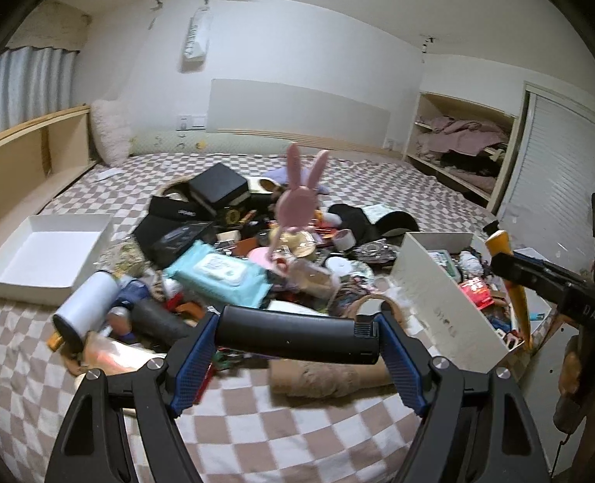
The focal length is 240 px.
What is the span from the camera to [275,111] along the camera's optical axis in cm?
119.7

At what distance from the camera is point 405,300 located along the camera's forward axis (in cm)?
43.1

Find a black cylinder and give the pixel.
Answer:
(294, 335)

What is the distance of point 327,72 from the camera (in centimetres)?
113.1

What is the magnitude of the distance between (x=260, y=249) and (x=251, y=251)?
0.74 inches

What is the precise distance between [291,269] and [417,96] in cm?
171.7

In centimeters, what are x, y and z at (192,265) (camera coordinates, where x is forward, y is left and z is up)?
(31.7, 15.0, -3.3)

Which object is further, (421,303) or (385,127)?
(385,127)

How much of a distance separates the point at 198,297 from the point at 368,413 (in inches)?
10.99

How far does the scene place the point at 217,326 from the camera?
0.332 feet

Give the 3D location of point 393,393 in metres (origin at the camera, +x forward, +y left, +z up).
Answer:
(0.258, -0.132, -0.205)

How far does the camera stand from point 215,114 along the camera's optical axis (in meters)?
1.102

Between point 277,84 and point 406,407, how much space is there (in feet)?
4.656

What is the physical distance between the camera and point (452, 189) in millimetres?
1312

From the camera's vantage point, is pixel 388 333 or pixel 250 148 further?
pixel 250 148

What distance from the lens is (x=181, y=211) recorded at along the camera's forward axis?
1.513 ft

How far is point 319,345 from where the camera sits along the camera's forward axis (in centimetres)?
9.6

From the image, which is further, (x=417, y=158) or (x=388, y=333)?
(x=417, y=158)

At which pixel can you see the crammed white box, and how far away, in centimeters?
(437, 293), 35.1 centimeters
